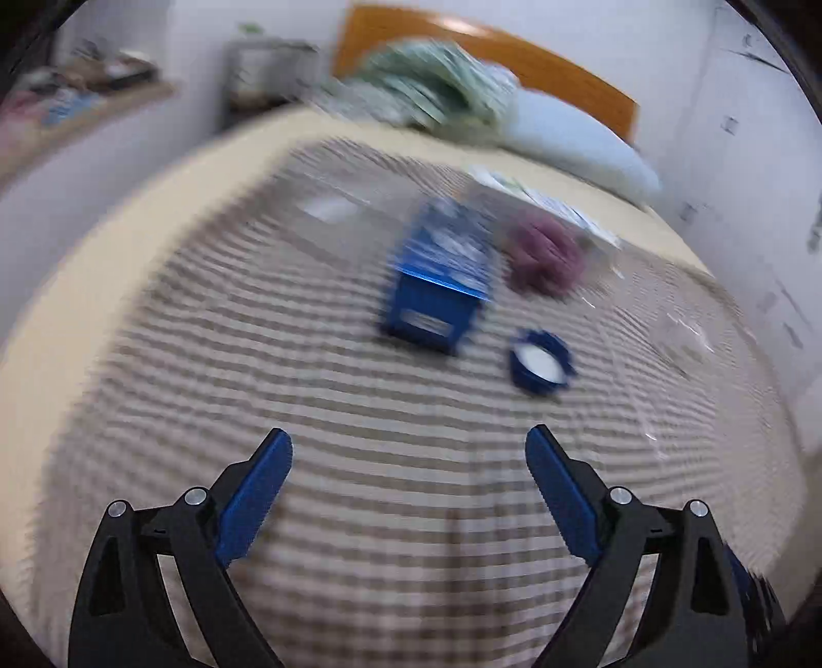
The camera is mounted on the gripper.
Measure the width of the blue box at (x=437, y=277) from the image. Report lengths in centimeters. That'd be about 5.8 centimeters.
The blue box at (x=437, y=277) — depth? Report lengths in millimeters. Its depth is about 180 millimeters.
